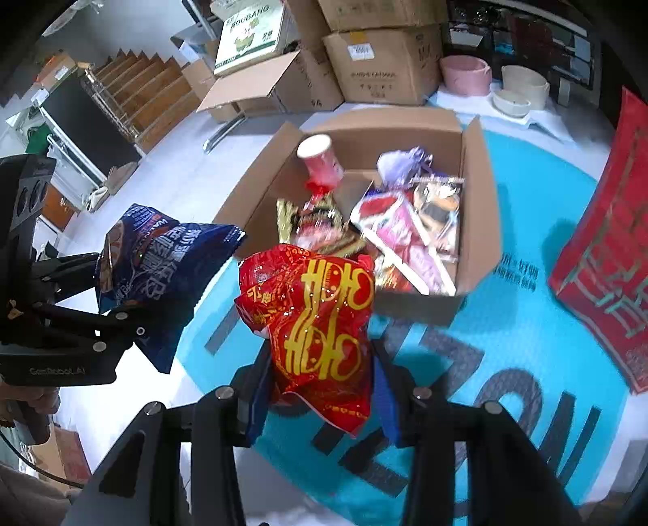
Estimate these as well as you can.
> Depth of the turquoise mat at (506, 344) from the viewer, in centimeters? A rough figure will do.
Estimated at 20 centimeters.
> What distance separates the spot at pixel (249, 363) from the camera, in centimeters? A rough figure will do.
About 29 centimeters.
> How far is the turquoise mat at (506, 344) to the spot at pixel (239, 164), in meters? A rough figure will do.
0.64 meters or so.
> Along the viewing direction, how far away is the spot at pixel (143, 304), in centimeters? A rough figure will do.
It's about 14 centimeters away.
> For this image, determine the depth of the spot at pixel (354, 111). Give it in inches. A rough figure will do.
That's 17 inches.
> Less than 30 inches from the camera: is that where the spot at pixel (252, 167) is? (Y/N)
Y
